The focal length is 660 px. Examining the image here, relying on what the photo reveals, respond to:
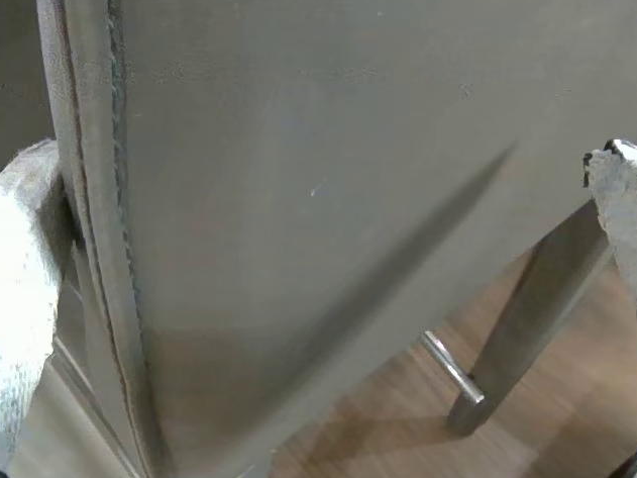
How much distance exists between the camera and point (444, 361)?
806mm

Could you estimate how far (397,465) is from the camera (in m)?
0.747

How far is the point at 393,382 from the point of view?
815mm

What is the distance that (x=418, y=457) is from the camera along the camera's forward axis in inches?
30.00

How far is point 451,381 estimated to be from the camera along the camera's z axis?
0.828 metres
